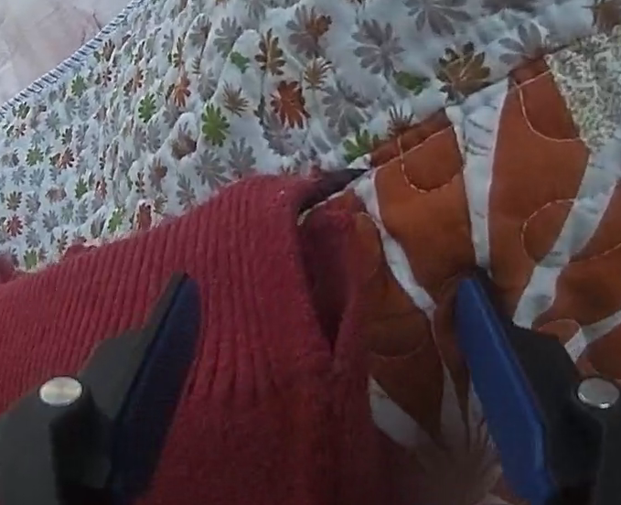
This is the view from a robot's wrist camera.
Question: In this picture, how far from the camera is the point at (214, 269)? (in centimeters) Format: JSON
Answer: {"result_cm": 15.1}

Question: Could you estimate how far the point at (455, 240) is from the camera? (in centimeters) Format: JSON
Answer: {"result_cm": 11.9}

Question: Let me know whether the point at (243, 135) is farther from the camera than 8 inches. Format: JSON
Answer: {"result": false}

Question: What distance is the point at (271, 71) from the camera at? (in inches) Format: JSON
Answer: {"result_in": 6.0}

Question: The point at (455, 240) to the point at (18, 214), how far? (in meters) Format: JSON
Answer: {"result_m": 0.287}

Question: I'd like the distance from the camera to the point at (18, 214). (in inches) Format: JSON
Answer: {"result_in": 12.4}

